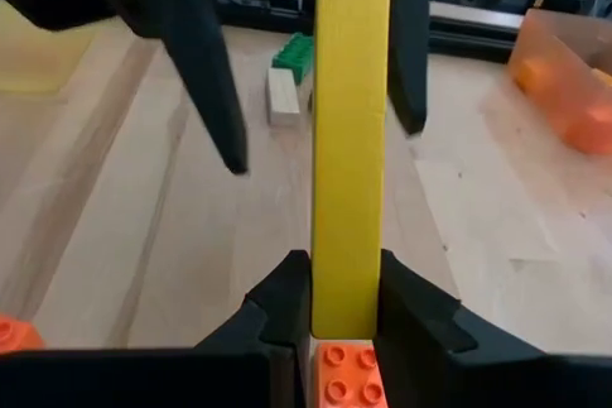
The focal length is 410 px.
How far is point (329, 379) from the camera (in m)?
0.184
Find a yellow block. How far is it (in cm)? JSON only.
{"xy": [352, 3], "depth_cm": 8.2}
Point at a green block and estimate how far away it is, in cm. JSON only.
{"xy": [294, 58], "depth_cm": 39.3}
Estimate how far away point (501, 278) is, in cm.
26.6
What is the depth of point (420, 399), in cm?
6.8
